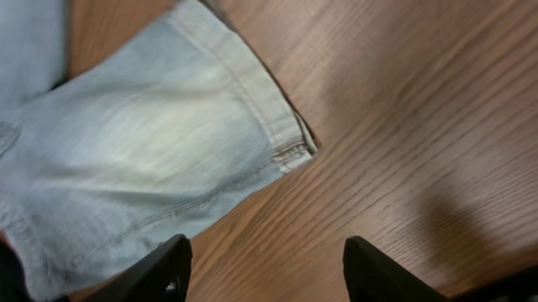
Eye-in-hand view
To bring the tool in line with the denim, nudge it left.
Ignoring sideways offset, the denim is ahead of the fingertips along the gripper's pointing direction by 22.1 centimetres.
